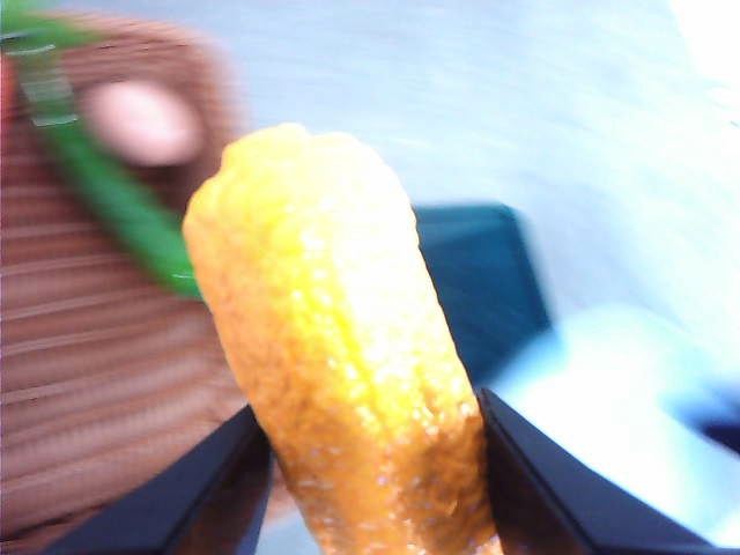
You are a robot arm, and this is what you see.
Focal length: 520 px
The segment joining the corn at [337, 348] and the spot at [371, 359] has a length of 0.6 cm.
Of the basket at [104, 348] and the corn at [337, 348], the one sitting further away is the basket.
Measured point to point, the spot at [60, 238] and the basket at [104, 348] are 7.0 cm apart.
